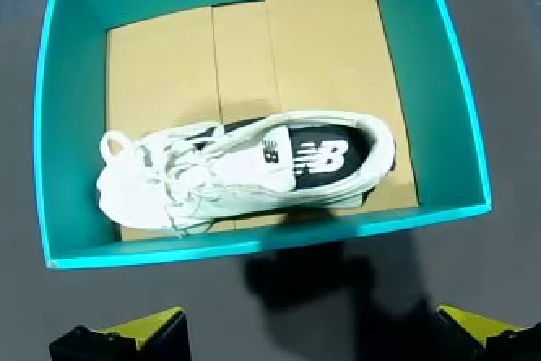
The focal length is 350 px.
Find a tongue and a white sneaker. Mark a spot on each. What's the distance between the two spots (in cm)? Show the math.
Tongue: pixel (262, 165), depth: about 27.1 cm
White sneaker: pixel (186, 178), depth: about 27.7 cm
Gap in the image plane: about 6.7 cm
Depth gap = 27.7 - 27.1 = 0.6 cm
Straight-line distance = sqrt(gap in the image plane^2 + depth gap^2) = sqrt(6.7^2 + 0.6^2) = 6.7 cm
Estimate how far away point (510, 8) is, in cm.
43.2
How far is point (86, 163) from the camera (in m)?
0.302
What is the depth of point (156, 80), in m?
0.363
